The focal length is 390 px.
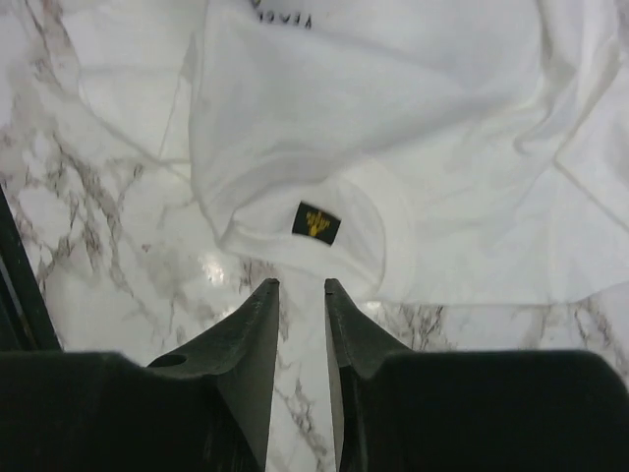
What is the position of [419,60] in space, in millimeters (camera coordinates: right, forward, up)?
(87, 326, 151)

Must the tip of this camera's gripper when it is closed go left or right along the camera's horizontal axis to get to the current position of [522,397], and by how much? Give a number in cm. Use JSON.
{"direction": "right", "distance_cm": 2.3}

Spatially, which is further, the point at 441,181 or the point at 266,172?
the point at 441,181

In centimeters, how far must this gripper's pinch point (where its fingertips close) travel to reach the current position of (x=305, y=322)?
21.9

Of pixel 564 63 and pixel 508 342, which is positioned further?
pixel 508 342

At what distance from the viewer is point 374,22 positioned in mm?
324

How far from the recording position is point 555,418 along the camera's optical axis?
0.101 feet

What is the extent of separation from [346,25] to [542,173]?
0.702 ft

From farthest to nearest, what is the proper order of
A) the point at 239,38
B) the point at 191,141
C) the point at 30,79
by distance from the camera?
the point at 30,79 → the point at 191,141 → the point at 239,38

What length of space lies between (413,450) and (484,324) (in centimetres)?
36.6

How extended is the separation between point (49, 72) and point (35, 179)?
0.309 feet

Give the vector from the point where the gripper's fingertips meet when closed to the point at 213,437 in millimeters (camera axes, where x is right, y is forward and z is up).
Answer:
(-10, -88, -12)

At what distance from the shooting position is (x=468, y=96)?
30.2cm

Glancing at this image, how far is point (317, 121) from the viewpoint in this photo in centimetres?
29.0

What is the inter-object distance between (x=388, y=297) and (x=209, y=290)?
0.164 metres

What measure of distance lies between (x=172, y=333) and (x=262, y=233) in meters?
0.129

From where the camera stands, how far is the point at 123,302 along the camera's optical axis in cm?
35.6

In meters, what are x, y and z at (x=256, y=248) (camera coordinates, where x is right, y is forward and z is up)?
(-0.055, 0.347, -0.009)

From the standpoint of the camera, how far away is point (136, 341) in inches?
14.21

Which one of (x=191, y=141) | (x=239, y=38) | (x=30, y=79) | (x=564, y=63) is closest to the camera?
(x=239, y=38)

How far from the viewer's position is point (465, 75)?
12.25 inches

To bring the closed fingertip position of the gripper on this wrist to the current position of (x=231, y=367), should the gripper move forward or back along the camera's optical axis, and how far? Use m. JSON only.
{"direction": "back", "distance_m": 0.077}

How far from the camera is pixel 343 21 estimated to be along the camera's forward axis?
0.325 m

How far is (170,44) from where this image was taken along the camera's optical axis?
328 mm

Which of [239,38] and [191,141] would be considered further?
[191,141]

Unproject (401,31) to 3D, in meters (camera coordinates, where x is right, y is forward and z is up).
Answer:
(0.072, 0.325, 0.175)

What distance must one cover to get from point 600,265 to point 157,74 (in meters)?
0.434
